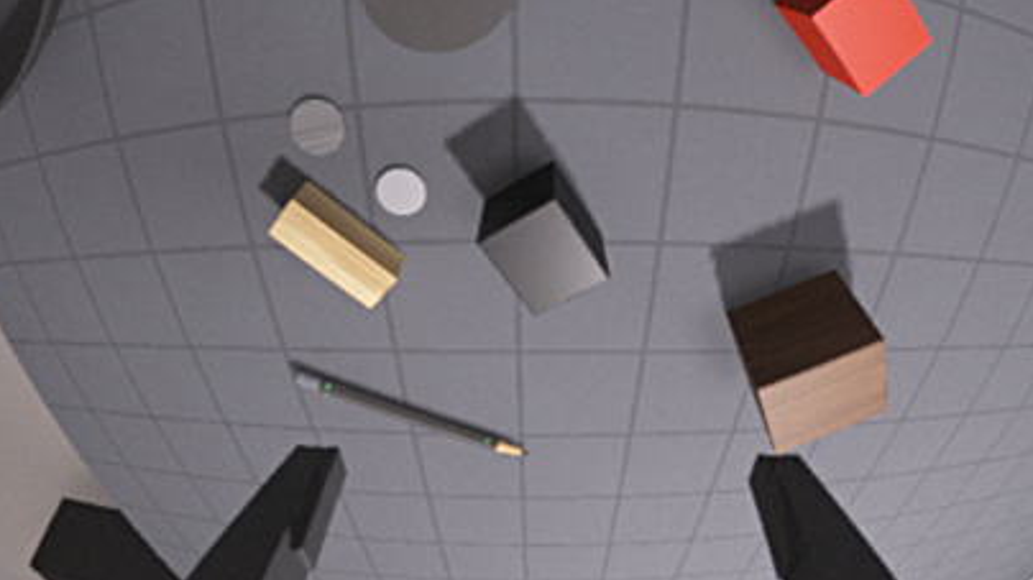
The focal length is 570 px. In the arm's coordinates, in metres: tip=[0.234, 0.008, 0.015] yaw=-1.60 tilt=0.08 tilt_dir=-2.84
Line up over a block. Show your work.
Block: at (543, 238)
Spot straight below the gripper: (543, 220)
Offset right in the image ≈ 0.000 m
Offset up in the image ≈ -0.007 m
Image right, in the arm's axes = (cos(yaw), sin(yaw)) = (cos(-1.60), sin(-1.60)) = (-0.029, -1.000)
Image up, in the arm's axes = (-sin(yaw), cos(yaw)) = (1.000, -0.029)
Move = offset right × image right + offset up × image up = 0.000 × (-0.029, -1.000) + (-0.007) × (1.000, -0.029) = (-0.007, 0.000) m
Goal = tip + move = (0.234, 0.008) + (-0.007, 0.000) = (0.227, 0.008) m
Distance to move = √((-0.007)² + 0.000²) = 0.007 m
Lined up before the move (within 0.02 m)? 0.007 < 0.02, so yes
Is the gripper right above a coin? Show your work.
Coin: at (402, 190)
Spot straight below the gripper: (543, 220)
Offset right in the image ≈ -0.054 m
Offset up in the image ≈ -0.003 m
Image right, in the arm's axes = (cos(yaw), sin(yaw)) = (cos(-1.60), sin(-1.60)) = (-0.029, -1.000)
Image up, in the arm's axes = (-sin(yaw), cos(yaw)) = (1.000, -0.029)
Move = offset right × image right + offset up × image up = -0.054 × (-0.029, -1.000) + (-0.003) × (1.000, -0.029) = (-0.001, 0.054) m
Goal = tip + move = (0.234, 0.008) + (-0.001, 0.054) = (0.233, 0.062) m
Distance to move = √((-0.001)² + 0.054²) = 0.054 m
Lined up (within 0.02 m)? 0.054 ≥ 0.02, so no
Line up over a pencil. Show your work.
Pencil: at (402, 412)
Spot straight below the gripper: (543, 220)
Offset right in the image ≈ -0.069 m
Offset up in the image ≈ -0.120 m
Image right, in the arm's axes = (cos(yaw), sin(yaw)) = (cos(-1.60), sin(-1.60)) = (-0.029, -1.000)
Image up, in the arm's axes = (-sin(yaw), cos(yaw)) = (1.000, -0.029)
Move = offset right × image right + offset up × image up = -0.069 × (-0.029, -1.000) + (-0.120) × (1.000, -0.029) = (-0.118, 0.072) m
Goal = tip + move = (0.234, 0.008) + (-0.118, 0.072) = (0.116, 0.080) m
Distance to move = √((-0.118)² + 0.072²) = 0.138 m
Lined up before the move (within 0.02 m)? 0.138 ≥ 0.02, so no
